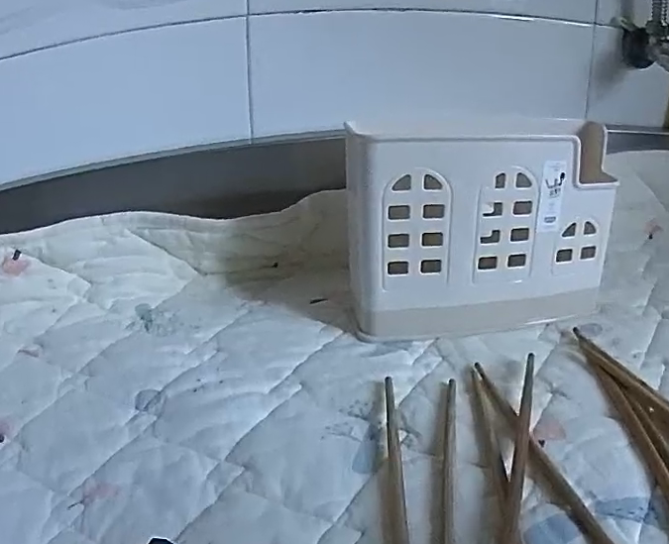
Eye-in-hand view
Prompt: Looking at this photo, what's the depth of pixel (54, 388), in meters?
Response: About 0.39 meters from the camera.

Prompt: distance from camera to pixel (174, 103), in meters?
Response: 0.49 meters, roughly.

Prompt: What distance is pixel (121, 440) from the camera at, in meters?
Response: Pixel (121, 440) sits about 0.33 meters away.

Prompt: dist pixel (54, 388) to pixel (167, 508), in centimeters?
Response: Roughly 15 centimeters in a straight line.

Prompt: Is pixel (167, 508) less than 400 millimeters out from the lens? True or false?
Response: true

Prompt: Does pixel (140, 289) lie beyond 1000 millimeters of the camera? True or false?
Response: false

